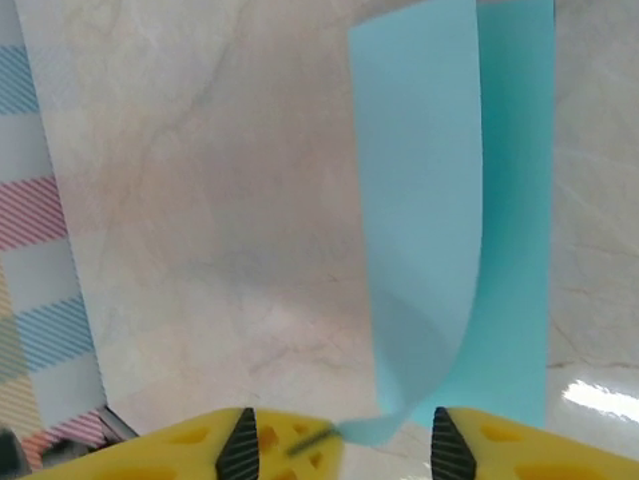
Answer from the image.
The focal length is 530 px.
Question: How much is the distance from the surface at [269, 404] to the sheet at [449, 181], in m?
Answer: 0.235 m.

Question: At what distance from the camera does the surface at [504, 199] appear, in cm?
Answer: 19.8 cm.

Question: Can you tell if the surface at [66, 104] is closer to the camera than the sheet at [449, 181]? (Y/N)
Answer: N.

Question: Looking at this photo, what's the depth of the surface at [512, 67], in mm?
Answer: 183 mm.

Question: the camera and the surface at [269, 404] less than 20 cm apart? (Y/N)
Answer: N.

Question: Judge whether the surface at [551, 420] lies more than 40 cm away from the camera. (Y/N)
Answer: N.

